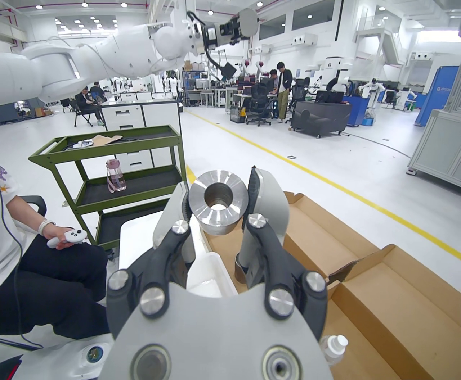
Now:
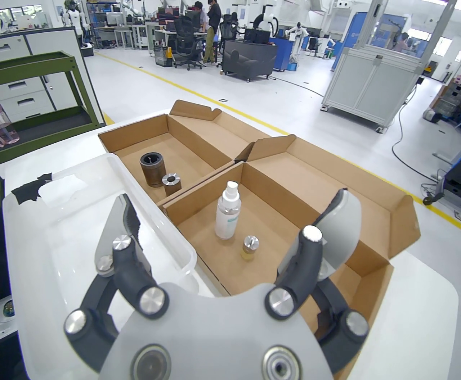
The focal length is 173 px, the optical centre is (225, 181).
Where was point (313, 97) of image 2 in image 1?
[396, 157]
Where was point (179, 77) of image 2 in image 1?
[249, 133]
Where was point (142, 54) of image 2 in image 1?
[220, 112]
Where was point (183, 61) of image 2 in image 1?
[254, 118]
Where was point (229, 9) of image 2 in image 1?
[301, 74]
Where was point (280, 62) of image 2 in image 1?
[354, 118]
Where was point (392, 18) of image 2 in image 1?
out of view
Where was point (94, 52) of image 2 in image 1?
[183, 109]
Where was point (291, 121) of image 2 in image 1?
[369, 185]
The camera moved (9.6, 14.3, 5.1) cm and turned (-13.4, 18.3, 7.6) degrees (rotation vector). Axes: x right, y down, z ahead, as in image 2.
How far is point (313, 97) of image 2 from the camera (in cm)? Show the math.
In image 1: (396, 157)
Lens distortion: too large to triangulate
Depth by eye ~ 288.9 cm
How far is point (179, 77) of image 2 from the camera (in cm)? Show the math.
In image 1: (249, 133)
Lens distortion: small
With the camera's turn undone = (249, 133) rotated by (13.4, -18.3, -7.6) degrees = (182, 85)
Parallax in y = 85 - 77 = 8 px, too small to triangulate
Depth by eye ~ 314.5 cm
